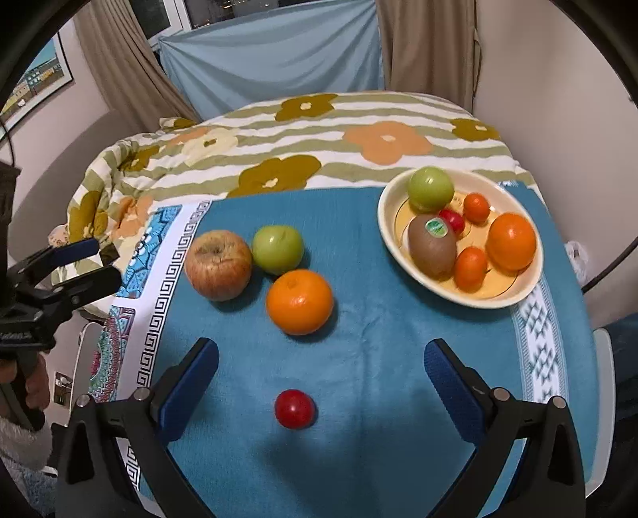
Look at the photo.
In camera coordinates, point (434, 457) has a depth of 5.6 in.
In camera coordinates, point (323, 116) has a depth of 32.6 in.
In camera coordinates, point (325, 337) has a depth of 8.5 in.
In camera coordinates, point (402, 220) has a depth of 10.5 in.
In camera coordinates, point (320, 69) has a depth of 41.3 in.
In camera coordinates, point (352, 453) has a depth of 6.2 in.
